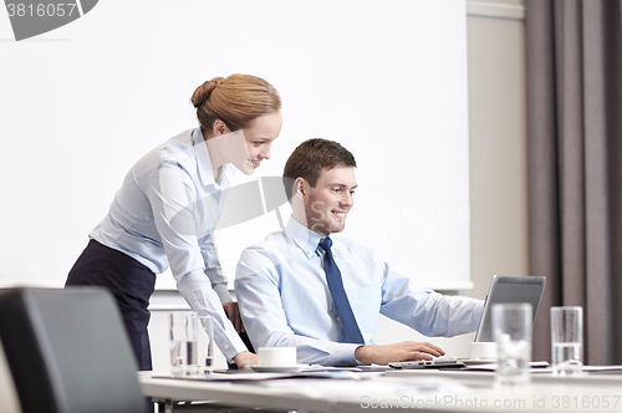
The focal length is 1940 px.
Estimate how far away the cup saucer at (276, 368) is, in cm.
295.7
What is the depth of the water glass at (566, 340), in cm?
297.6
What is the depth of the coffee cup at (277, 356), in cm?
297.6
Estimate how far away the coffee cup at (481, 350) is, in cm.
316.5
